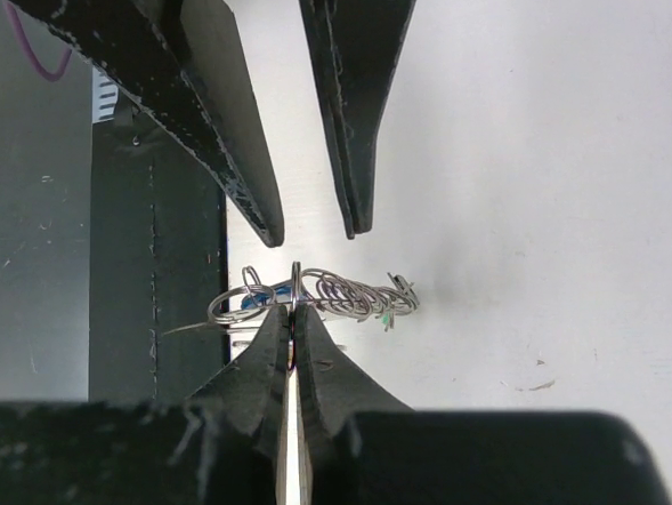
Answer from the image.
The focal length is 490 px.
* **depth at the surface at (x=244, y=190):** 4.8 in
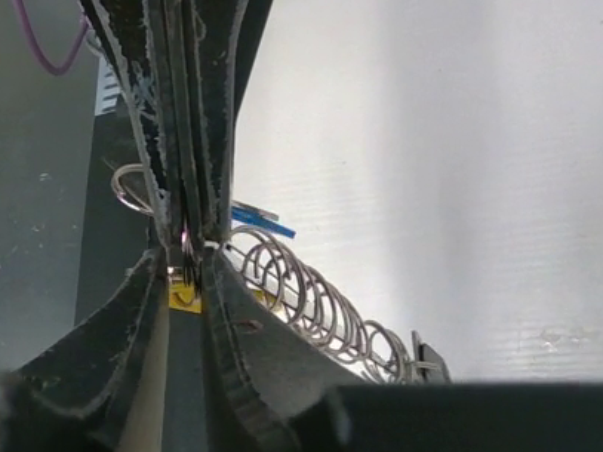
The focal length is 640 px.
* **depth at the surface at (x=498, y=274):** 15.0 in
